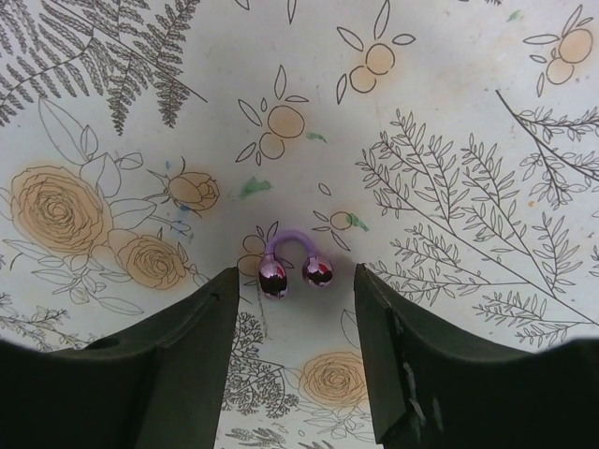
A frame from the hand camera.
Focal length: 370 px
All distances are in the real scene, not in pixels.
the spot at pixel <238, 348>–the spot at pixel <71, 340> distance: 8 cm
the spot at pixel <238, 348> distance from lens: 18 cm
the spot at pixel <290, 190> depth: 14 cm
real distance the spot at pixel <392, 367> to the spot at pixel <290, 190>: 7 cm
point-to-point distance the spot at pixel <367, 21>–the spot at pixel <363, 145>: 4 cm
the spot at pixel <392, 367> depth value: 9 cm
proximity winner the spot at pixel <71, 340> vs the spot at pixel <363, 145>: the spot at pixel <363, 145>
